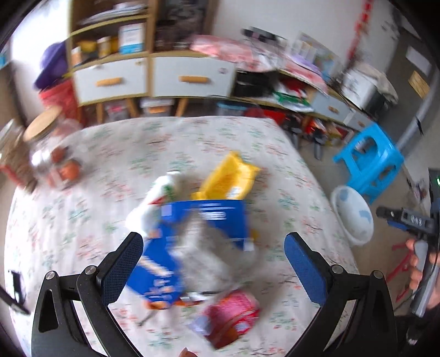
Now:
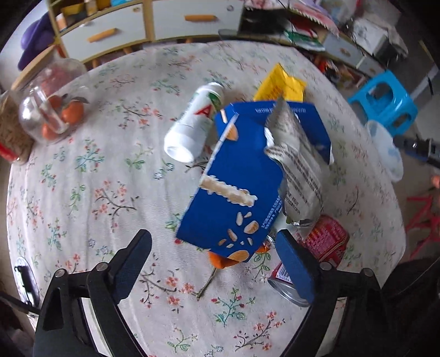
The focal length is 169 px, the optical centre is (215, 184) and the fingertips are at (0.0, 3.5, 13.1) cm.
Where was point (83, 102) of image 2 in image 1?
[79, 165]
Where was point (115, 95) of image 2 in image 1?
[103, 164]
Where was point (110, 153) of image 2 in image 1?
[94, 216]
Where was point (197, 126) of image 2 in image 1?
[150, 213]
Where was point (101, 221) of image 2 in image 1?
[83, 261]
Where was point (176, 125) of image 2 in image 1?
[136, 210]
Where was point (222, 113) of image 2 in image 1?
[162, 210]
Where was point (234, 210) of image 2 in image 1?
[152, 278]
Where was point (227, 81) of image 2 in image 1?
[190, 164]
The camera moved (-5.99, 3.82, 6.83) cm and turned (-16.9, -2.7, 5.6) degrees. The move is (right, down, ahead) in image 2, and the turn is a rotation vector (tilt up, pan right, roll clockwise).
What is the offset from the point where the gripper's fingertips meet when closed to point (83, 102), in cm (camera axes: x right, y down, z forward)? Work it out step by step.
Match in image 1: (79, 165)
Lens distortion: too large to triangulate
Depth: about 17.4 cm
Right of the camera: about -20.0 cm
Down from the camera: about -12.5 cm
From the fingertips = (right, down, depth) - fingertips = (-20.0, -12.5, 17.4) - (0.0, 3.5, 13.1) = (-20.0, -16.0, 4.3) cm
Between the fingers? no
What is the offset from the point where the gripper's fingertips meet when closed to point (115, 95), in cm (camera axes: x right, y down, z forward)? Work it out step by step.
Match in image 1: (103, 164)
Lens distortion: too large to triangulate
Depth: about 19.8 cm
Right of the camera: about -15.3 cm
Down from the camera: about -13.6 cm
From the fingertips = (right, down, depth) - fingertips = (-15.3, -13.6, 19.8) - (0.0, 3.5, 13.1) = (-15.3, -17.1, 6.7) cm
Between the fingers? no
